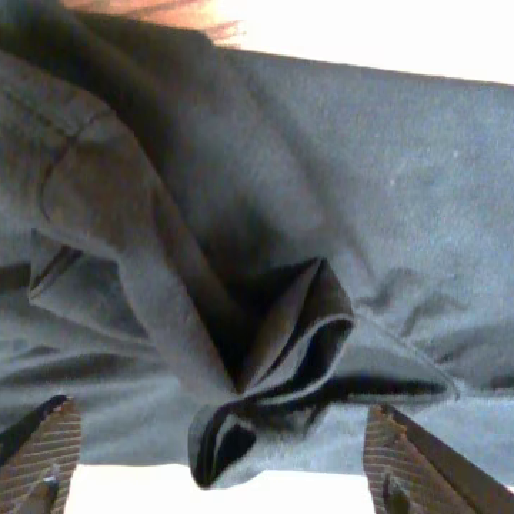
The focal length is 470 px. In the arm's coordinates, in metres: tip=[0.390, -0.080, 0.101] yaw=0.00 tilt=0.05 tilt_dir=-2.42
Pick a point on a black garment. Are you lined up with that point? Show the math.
Black garment: pixel (239, 243)
Going straight down, the gripper lands at: (232, 229)
Error right in the image ~ 0.003 m
Error up in the image ~ -0.006 m
Image right, in the arm's axes = (cos(yaw), sin(yaw)) = (cos(0.00), sin(0.00)) = (1.000, 0.000)
Image up, in the arm's axes = (-sin(yaw), cos(yaw)) = (0.000, 1.000)
Move = error right * image right + error up * image up = 0.003 * (1.000, 0.000) + (-0.006) * (0.000, 1.000) = (0.003, -0.006) m
Goal = tip + move = (0.390, -0.080) + (0.003, -0.006) = (0.393, -0.086) m
Distance to move = sqrt(0.003**2 + (-0.006)**2) = 0.007 m
Lined up (within 0.02 m)? 0.007 < 0.02, so yes
